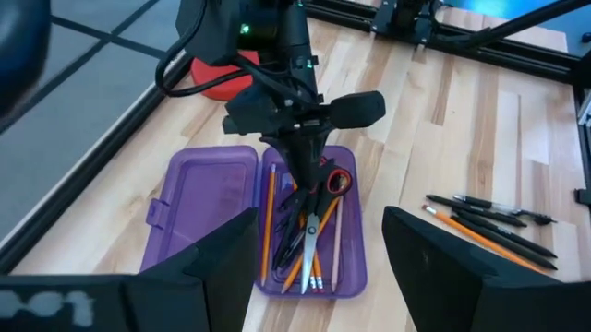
Q1. From the camera's view, which way should the gripper move to reach the orange pencil near (440, 216): right or left?
A1. right

Q2. To centre the orange pencil near (440, 216) in a zoomed-in view, which direction should the image itself be dragged, right or left?
A2. left

